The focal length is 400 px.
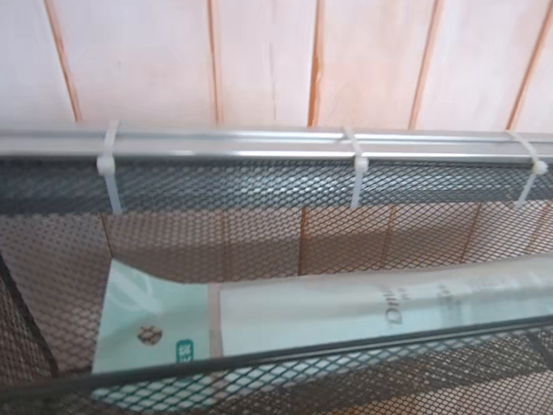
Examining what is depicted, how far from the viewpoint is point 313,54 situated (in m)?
0.22

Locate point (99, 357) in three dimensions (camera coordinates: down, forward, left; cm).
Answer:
(4.3, 12.7, 5.2)

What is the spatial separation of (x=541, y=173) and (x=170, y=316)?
203mm

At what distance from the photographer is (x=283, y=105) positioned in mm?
234

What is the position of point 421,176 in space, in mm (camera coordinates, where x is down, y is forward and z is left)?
(-15, 203, -77)

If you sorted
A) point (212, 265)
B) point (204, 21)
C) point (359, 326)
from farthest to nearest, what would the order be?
point (212, 265) > point (204, 21) > point (359, 326)

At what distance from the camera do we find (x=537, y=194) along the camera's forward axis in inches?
8.64

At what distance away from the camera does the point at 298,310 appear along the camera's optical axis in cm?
14.1

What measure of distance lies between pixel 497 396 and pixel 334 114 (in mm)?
376

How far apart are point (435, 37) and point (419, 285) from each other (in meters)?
0.15

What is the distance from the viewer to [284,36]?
0.711 feet

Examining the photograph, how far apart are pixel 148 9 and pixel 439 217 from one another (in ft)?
0.69

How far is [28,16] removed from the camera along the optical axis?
202mm

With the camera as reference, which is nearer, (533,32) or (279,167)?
(279,167)

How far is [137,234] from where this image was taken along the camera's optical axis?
0.836ft

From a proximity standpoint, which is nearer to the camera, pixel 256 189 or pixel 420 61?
pixel 256 189

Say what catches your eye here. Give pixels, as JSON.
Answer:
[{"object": "black mesh basket", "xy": [341, 387]}]

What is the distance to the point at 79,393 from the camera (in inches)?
4.05
